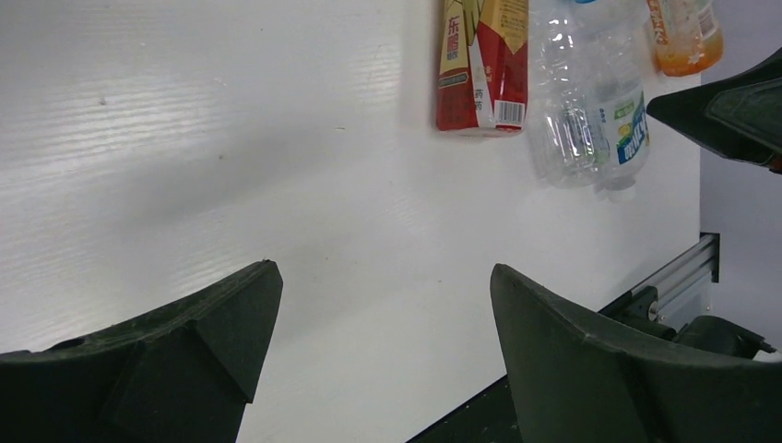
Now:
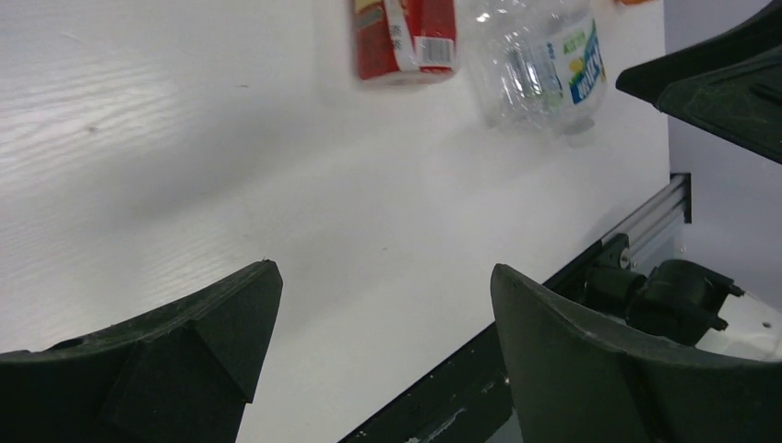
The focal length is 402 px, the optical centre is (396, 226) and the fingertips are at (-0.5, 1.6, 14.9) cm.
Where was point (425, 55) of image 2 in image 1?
[501, 116]
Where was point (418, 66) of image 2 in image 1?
[494, 125]
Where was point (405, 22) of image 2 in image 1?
[487, 87]
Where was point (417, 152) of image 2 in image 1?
[476, 196]
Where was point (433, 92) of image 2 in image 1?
[495, 145]
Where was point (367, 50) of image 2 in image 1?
[447, 106]
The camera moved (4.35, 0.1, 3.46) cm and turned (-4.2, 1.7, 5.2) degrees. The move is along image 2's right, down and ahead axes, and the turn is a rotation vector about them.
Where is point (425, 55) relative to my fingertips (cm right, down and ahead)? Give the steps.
Same point in image 1: (501, 116)
Lens distortion: small
Corrected for the turn = (501, 116) rotated by (4.2, -1.7, -5.2) degrees = (479, 76)
Shift in x = 479 − 425 = 54 px
Pixels from centre = 479 − 396 = 83 px
Depth = (focal length × move right − pixels from centre × move ahead) ÷ shift = (402 × 4.35 − 83 × 3.46) ÷ 54 = (1748.7 − 287.18) ÷ 54 = 1461.52 ÷ 54 = 27.1 cm
Right of the camera = (x − centre x) × depth ÷ focal length = (425 − 396) × 27.1 ÷ 402 = 2.0 cm
Down from the camera = (y − centre y) × depth ÷ focal length = (55 − 226) × 27.1 ÷ 402 = -11.5 cm
Offset = (right, down, depth) − fingertips = (2.0, -11.5, 27.1) − (-0.5, 1.6, 14.9) = (2.5, -13.1, 12.2) cm
Between the fingers? no
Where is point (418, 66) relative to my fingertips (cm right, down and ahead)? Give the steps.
Same point in image 1: (494, 125)
Lens distortion: small
Corrected for the turn = (494, 125) rotated by (4.2, -1.7, -5.2) degrees = (472, 86)
Shift in x = 472 − 418 = 54 px
Pixels from centre = 472 − 396 = 76 px
Depth = (focal length × move right − pixels from centre × move ahead) ÷ shift = (402 × 4.35 − 76 × 3.46) ÷ 54 = (1748.7 − 262.96) ÷ 54 = 1485.74 ÷ 54 = 27.5 cm
Right of the camera = (x − centre x) × depth ÷ focal length = (418 − 396) × 27.5 ÷ 402 = 1.5 cm
Down from the camera = (y − centre y) × depth ÷ focal length = (66 − 226) × 27.5 ÷ 402 = -10.9 cm
Offset = (right, down, depth) − fingertips = (1.5, -10.9, 27.5) − (-0.5, 1.6, 14.9) = (2.0, -12.5, 12.6) cm
Between the fingers? no
